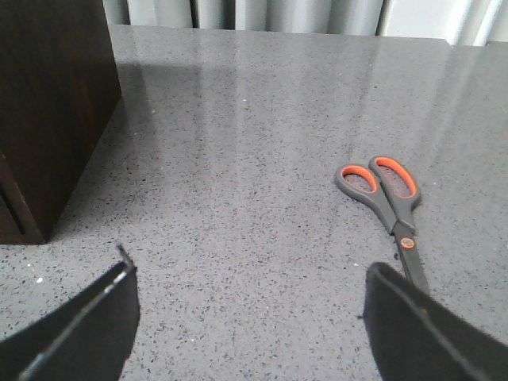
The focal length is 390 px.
claw tip to the scissors distance ... 28 cm
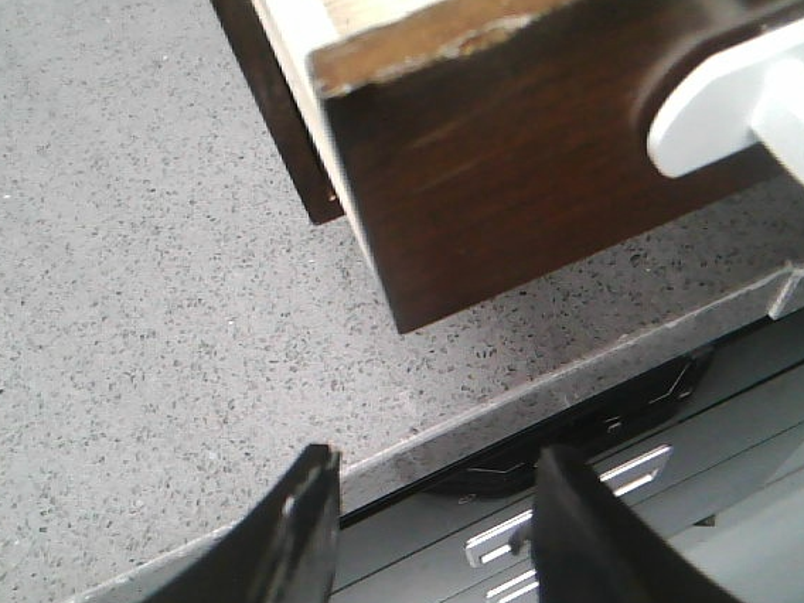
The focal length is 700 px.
claw tip to the drawer at pixel x=472, y=119 distance ... 6 cm
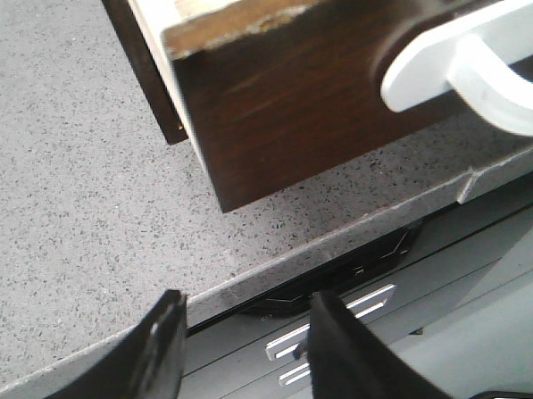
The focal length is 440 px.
claw tip to the white curved handle at pixel x=490, y=87 distance ... 9 cm
